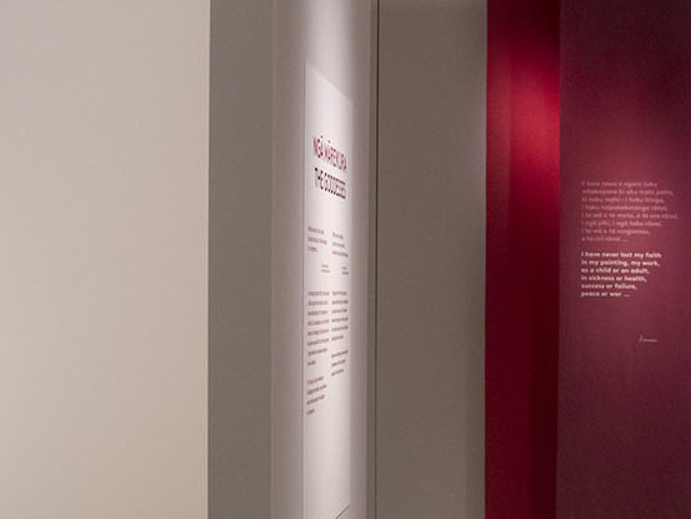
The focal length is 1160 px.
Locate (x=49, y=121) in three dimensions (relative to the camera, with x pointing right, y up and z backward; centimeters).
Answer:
(-67, 31, -283)

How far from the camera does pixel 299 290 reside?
2.70 meters

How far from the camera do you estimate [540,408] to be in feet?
22.8

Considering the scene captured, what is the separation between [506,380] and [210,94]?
4823mm

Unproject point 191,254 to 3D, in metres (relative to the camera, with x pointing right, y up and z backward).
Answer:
(-0.34, 0.01, -2.77)

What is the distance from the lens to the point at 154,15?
9.16 ft

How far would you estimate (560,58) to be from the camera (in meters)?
6.71

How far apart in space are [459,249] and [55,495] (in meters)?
4.67

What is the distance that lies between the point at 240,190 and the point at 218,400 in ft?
1.40

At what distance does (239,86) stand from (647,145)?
4.51 meters

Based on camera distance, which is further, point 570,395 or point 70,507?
point 570,395

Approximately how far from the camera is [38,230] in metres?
2.82

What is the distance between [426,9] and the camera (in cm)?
729

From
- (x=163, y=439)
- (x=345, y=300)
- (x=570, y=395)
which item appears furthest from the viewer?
(x=570, y=395)

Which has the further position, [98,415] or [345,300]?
[345,300]

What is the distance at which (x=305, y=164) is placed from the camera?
109 inches

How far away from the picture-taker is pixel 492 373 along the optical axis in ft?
23.0

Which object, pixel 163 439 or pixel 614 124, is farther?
pixel 614 124

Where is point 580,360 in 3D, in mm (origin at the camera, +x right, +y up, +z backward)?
(1335, -577, -6495)

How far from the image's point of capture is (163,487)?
276 cm

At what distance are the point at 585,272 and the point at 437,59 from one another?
1.69 metres

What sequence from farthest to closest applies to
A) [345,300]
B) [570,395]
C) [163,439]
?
[570,395] → [345,300] → [163,439]

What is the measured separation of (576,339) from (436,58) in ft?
6.57
